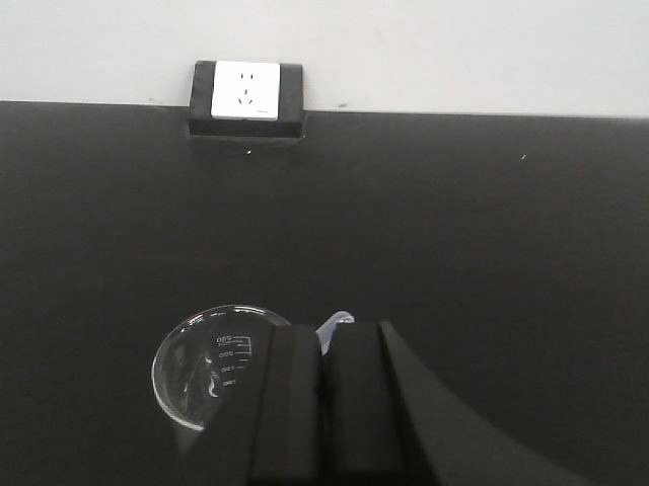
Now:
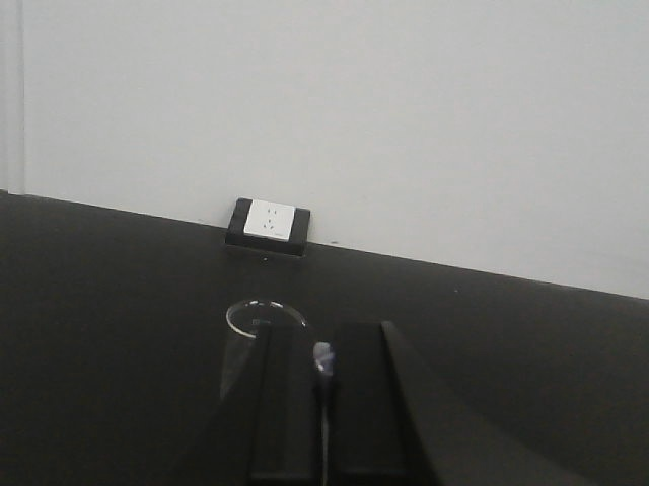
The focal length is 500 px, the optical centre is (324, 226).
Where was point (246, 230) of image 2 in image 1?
[215, 111]
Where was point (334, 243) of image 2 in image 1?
[343, 107]
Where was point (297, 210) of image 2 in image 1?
[283, 68]
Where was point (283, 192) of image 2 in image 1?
[259, 43]
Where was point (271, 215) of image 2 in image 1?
[246, 82]
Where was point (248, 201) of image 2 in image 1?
[211, 65]
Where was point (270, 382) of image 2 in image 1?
on the gripper
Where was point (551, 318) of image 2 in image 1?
out of view
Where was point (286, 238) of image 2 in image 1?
[273, 115]
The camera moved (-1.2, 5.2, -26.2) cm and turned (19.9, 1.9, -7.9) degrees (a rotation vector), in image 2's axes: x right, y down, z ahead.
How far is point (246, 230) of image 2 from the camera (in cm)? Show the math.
In image 1: (215, 111)
Lens distortion: small
With the camera's turn undone = (215, 111) rotated by (-19.9, -1.9, 7.9) degrees = (205, 271)
Parallax in x = 205 - 246 = -41 px
Pixels from centre = 205 - 324 = -119 px
Depth = (focal length × move right - pixels from centre × move ahead) / parallax = (500 × (-1.2) - (-119) × (-26.2)) / (-41) = (-600 - 3117.8) / (-41) = -3717.8 / (-41) = 90.7 cm
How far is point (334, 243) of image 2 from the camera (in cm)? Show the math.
In image 1: (343, 107)
Lens distortion: small
With the camera's turn undone = (343, 107) rotated by (-19.9, -1.9, 7.9) degrees = (330, 285)
Parallax in y = 285 - 243 = 42 px
Pixels from centre = 285 - 226 = 59 px
Depth = (focal length × move down - pixels from centre × move ahead) / parallax = (500 × 5.2 - 59 × (-26.2)) / 42 = (2600 - (-1545.8)) / 42 = 4145.8 / 42 = 98.7 cm
